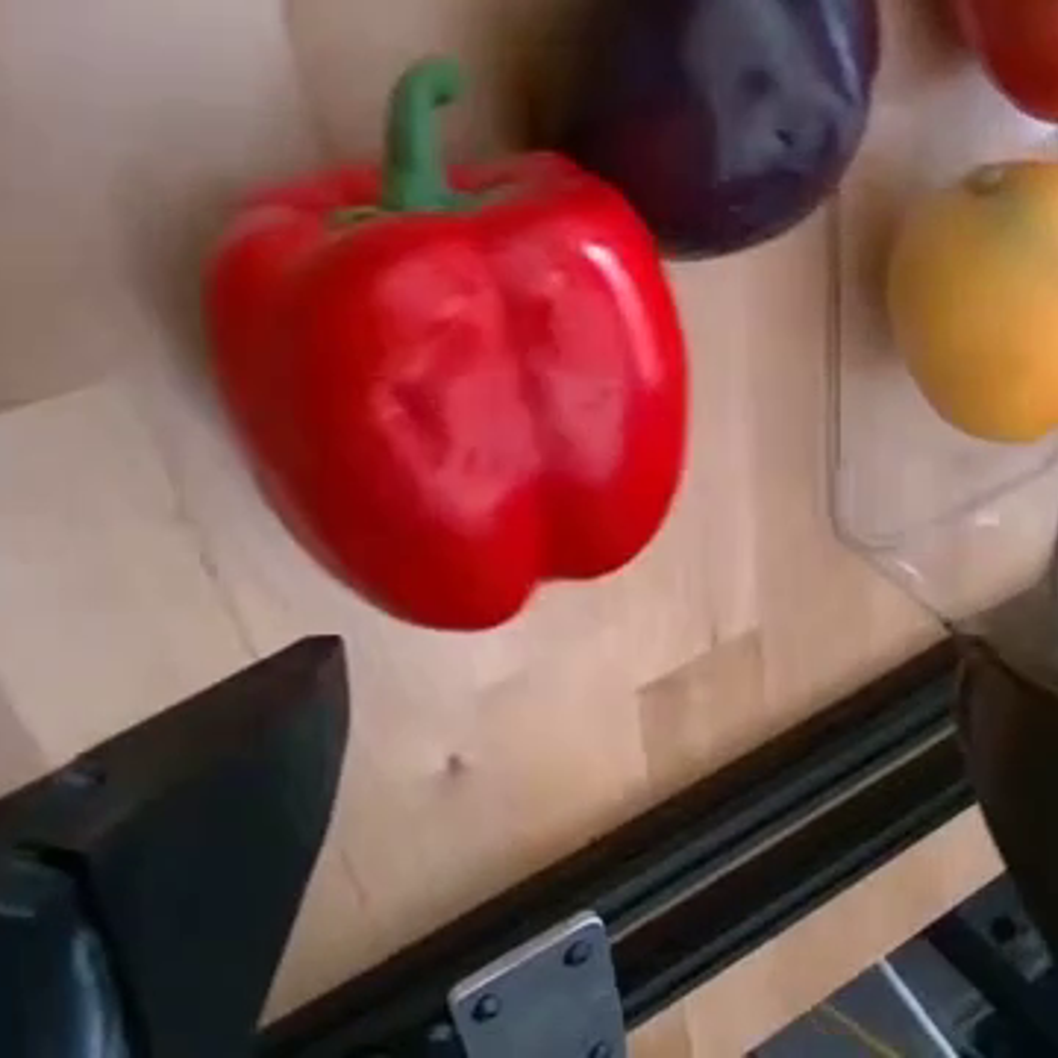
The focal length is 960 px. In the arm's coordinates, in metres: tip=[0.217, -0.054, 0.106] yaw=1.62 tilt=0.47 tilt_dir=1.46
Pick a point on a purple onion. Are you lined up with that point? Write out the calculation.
Purple onion: at (724, 107)
Where the gripper would land: (497, 530)
Offset right in the picture: about 0.054 m
Offset up in the picture: about 0.060 m
Picture right, in the arm's axes = (cos(yaw), sin(yaw)) = (cos(1.62), sin(1.62)) = (-0.049, 0.999)
Picture up, in the arm's axes = (-sin(yaw), cos(yaw)) = (-0.999, -0.049)
Move = offset right * picture right + offset up * picture up = 0.054 * (-0.049, 0.999) + 0.060 * (-0.999, -0.049) = (-0.063, 0.051) m
New position = tip + move = (0.217, -0.054) + (-0.063, 0.051) = (0.154, -0.003) m
Distance to move = sqrt((-0.063)^2 + 0.051^2) = 0.081 m
Lined up (within 0.02 m)? 0.081 >= 0.02, so no
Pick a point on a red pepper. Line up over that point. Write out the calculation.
Red pepper: at (451, 371)
Where the gripper would land: (497, 530)
Offset right in the picture: about -0.007 m
Offset up in the picture: about 0.026 m
Picture right, in the arm's axes = (cos(yaw), sin(yaw)) = (cos(1.62), sin(1.62)) = (-0.049, 0.999)
Picture up, in the arm's axes = (-sin(yaw), cos(yaw)) = (-0.999, -0.049)
Move = offset right * picture right + offset up * picture up = -0.007 * (-0.049, 0.999) + 0.026 * (-0.999, -0.049) = (-0.026, -0.008) m
New position = tip + move = (0.217, -0.054) + (-0.026, -0.008) = (0.191, -0.062) m
Distance to move = sqrt((-0.026)^2 + (-0.008)^2) = 0.027 m
Lined up before the move (within 0.02 m)? 0.027 >= 0.02, so no
